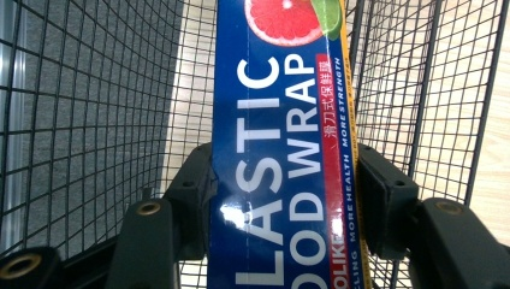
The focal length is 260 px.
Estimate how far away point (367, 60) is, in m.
0.301
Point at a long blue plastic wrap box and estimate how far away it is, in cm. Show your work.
Position in the image: (283, 149)
Endpoints: (212, 144), (354, 144)
Span in the image = 354 - 212 = 142 px
True span ~ 4.6 cm
Depth = focal length * true span / span in the image = 260 * 4.6 / 142 = 8.4 cm
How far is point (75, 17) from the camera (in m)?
0.822
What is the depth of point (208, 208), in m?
0.079
